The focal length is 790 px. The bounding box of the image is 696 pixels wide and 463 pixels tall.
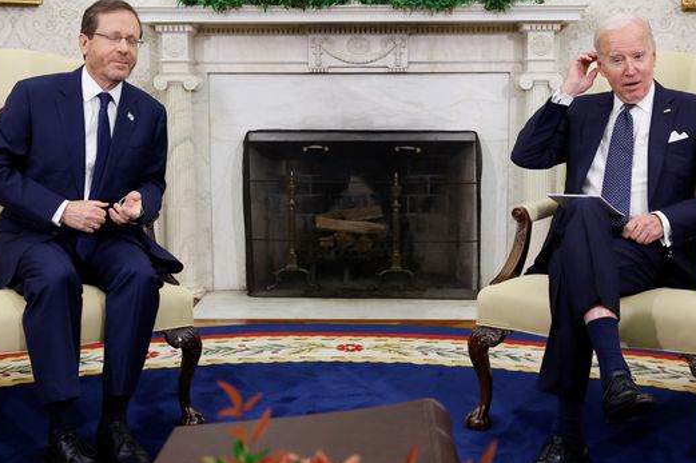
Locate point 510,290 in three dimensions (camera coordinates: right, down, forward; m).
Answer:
(0.55, 0.20, 2.63)

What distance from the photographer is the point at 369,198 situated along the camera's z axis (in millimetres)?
4845

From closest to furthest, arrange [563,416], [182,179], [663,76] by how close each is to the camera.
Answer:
[563,416], [663,76], [182,179]

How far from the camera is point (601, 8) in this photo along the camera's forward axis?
4.71 m

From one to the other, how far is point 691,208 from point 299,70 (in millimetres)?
2781

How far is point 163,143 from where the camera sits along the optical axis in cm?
297

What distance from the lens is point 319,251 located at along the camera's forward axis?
192 inches

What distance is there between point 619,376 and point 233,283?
3.19 m

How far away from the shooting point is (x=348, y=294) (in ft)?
15.7

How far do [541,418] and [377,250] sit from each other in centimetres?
211

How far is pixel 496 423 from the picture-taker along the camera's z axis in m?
2.85

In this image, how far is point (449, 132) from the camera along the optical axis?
4723 mm

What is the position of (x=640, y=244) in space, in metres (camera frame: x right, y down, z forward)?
(0.96, 0.04, 2.56)

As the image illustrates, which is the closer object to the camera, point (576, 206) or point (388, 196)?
point (576, 206)

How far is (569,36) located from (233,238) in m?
2.43

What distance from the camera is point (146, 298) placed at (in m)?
2.52

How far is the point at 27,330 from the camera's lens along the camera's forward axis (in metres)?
2.37

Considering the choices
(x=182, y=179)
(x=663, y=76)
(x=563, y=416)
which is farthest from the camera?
(x=182, y=179)

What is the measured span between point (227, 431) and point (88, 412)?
1810mm

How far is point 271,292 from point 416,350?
1.37 meters

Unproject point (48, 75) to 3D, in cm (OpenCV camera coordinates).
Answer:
(-107, -56, 283)

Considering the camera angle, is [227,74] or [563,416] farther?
[227,74]

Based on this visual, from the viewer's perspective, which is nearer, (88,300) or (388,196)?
(88,300)
